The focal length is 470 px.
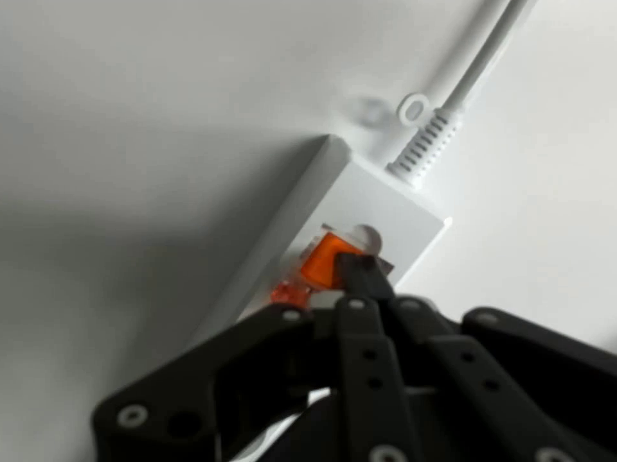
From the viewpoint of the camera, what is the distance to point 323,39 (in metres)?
0.18

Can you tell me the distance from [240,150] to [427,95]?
78 mm

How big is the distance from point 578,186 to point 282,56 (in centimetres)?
14.0

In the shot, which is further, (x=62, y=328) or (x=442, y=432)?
(x=62, y=328)

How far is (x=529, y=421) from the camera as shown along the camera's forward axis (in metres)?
0.08

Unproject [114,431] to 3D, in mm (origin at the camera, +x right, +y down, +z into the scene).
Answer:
(-33, 34, 78)

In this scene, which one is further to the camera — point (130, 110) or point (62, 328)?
point (62, 328)

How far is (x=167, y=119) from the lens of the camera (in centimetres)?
18.6

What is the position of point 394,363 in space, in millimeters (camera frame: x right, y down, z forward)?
(17, 27, 97)

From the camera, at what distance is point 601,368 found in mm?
106

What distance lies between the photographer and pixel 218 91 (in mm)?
184

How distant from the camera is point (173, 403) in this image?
0.09 meters

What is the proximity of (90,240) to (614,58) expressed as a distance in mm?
227

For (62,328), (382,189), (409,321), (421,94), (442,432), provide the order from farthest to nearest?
(62,328) > (421,94) > (382,189) > (409,321) > (442,432)

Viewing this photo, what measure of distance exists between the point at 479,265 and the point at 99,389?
0.20 meters

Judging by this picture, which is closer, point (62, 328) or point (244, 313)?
point (244, 313)

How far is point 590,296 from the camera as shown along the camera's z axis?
0.24 meters

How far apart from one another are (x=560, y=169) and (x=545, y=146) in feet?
0.04

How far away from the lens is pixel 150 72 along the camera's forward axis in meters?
0.18

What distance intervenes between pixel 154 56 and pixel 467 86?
4.78 inches

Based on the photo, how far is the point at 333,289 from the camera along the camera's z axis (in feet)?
0.52

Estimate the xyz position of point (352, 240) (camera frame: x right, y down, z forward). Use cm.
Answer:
(1.6, 0.3, 17.4)

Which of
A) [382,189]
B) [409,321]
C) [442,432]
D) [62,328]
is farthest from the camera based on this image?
[62,328]
